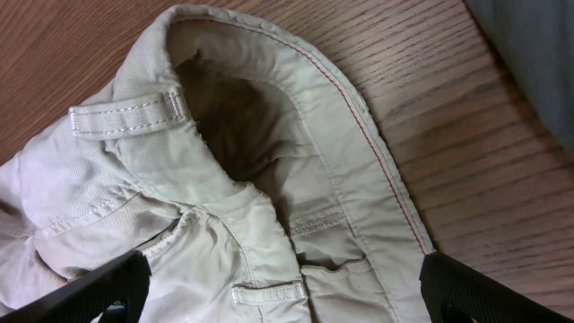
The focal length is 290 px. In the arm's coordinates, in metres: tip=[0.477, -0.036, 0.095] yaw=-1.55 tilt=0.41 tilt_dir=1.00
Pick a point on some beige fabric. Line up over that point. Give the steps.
Beige fabric: at (291, 202)
Spot straight below the gripper: (334, 192)
Gap right in the image ~ -0.024 m
Gap up in the image ~ -0.007 m
Image right, in the arm's axes = (cos(yaw), sin(yaw)) = (cos(-1.55), sin(-1.55)) = (0.021, -1.000)
Image up, in the arm's axes = (-sin(yaw), cos(yaw)) = (1.000, 0.021)
Move = gap right * image right + gap up * image up = -0.024 * (0.021, -1.000) + (-0.007) * (1.000, 0.021) = (-0.008, 0.024) m
Target = tip + move = (0.477, -0.036) + (-0.008, 0.024) = (0.469, -0.012) m
Distance to move = sqrt((-0.008)**2 + 0.024**2) = 0.025 m
Already lined up (within 0.02 m)? 0.025 >= 0.02, so no
